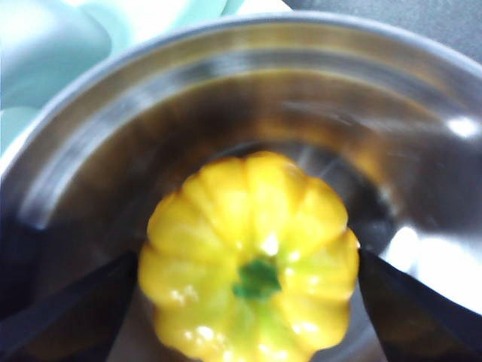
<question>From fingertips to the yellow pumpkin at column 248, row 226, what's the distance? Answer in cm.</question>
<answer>approximately 2.9 centimetres</answer>
